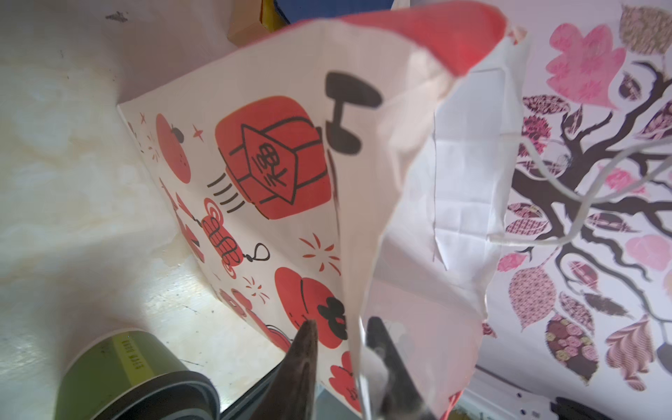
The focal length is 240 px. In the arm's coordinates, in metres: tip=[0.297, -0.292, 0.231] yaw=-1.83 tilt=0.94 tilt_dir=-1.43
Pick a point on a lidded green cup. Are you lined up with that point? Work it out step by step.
Lidded green cup: at (116, 363)
Going straight down, the gripper lands at: (158, 235)
Offset right in the picture: about -0.045 m
Offset up in the picture: about -0.068 m
Picture right, in the arm's axes = (cos(yaw), sin(yaw)) = (cos(-1.83), sin(-1.83)) = (-0.256, -0.967)
Picture up, in the arm's axes = (-sin(yaw), cos(yaw)) = (0.967, -0.256)
Move = offset right * picture right + offset up * picture up = -0.045 * (-0.256, -0.967) + (-0.068) * (0.967, -0.256) = (-0.054, 0.061) m
New position = tip + move = (0.297, -0.292) + (-0.054, 0.061) = (0.243, -0.231) m
Distance to move = sqrt((-0.054)^2 + 0.061^2) = 0.081 m
Lined up (within 0.02 m)? 0.081 >= 0.02, so no
